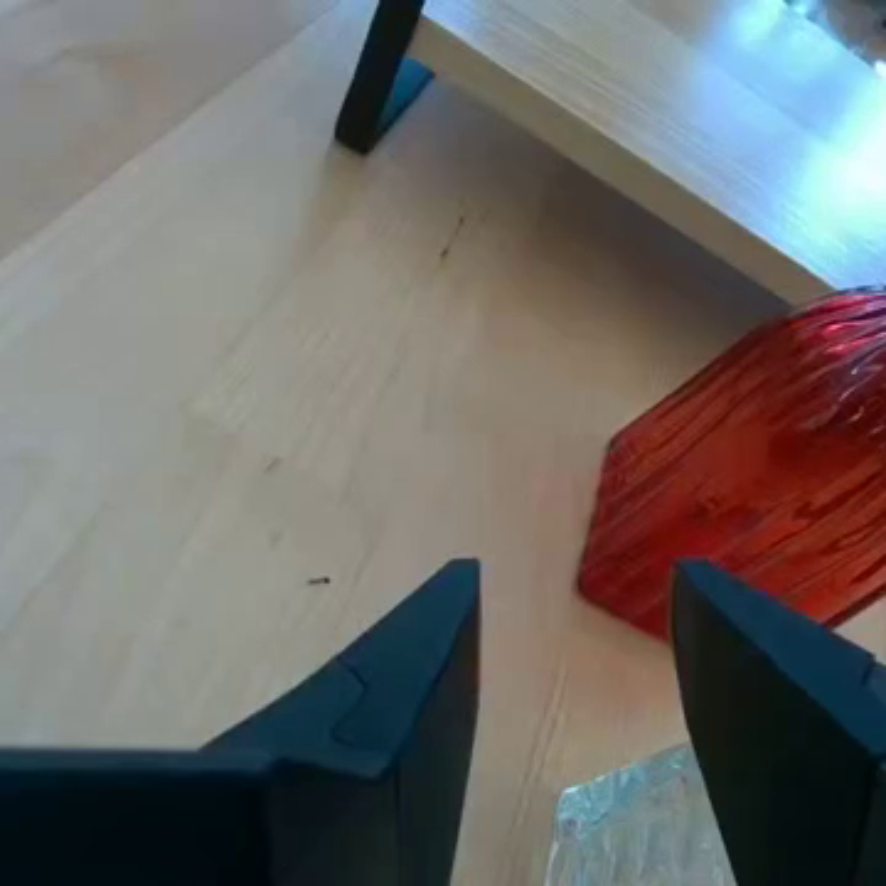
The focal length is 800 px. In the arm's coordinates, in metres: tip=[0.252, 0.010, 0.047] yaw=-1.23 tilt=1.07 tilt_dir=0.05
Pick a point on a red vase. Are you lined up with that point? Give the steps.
Red vase: pixel (806, 471)
Spot straight below the gripper: (414, 715)
Error right in the image ≈ 0.055 m
Error up in the image ≈ 0.038 m
Image right, in the arm's axes = (cos(yaw), sin(yaw)) = (cos(-1.23), sin(-1.23)) = (0.334, -0.942)
Image up, in the arm's axes = (-sin(yaw), cos(yaw)) = (0.942, 0.334)
Move = error right × image right + error up × image up = 0.055 × (0.334, -0.942) + 0.038 × (0.942, 0.334) = (0.054, -0.039) m
Target = tip + move = (0.252, 0.010) + (0.054, -0.039) = (0.306, -0.029) m
Distance to move = √(0.054² + (-0.039)²) = 0.067 m
Lined up (within 0.02 m)? 0.067 ≥ 0.02, so no
